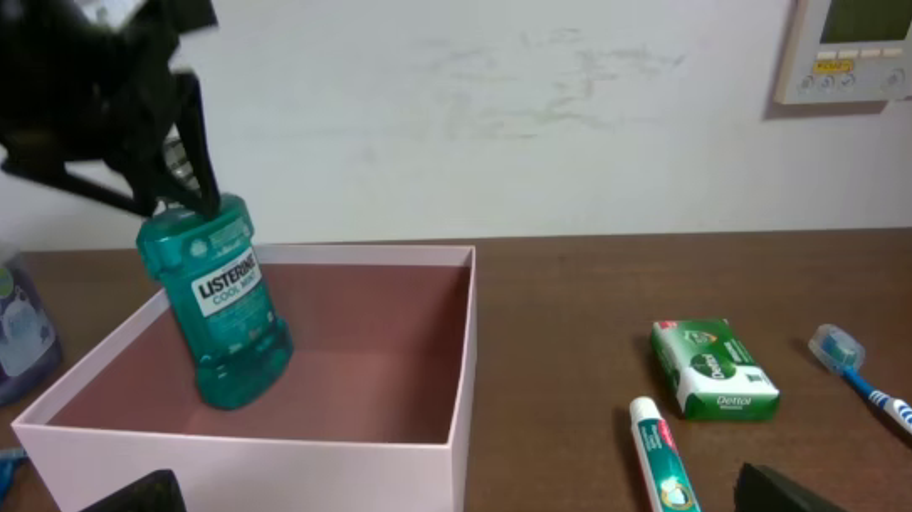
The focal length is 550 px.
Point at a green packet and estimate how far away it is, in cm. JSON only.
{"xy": [724, 388], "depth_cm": 33.9}
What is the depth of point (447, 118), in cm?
56.6
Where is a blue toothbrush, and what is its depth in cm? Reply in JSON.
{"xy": [837, 350], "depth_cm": 38.9}
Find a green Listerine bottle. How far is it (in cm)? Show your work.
Pixel: (199, 252)
Endpoints: (177, 319), (264, 282)
Apparent span = sqrt((264 - 177)^2 + (319 - 282)^2) = 95 px
Physical span ≈ 5.6 cm
Distance = focal length * physical span / apparent span = 550 * 5.6 / 95 = 32.4 cm
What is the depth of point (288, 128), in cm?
57.2
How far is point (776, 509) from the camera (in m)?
0.082
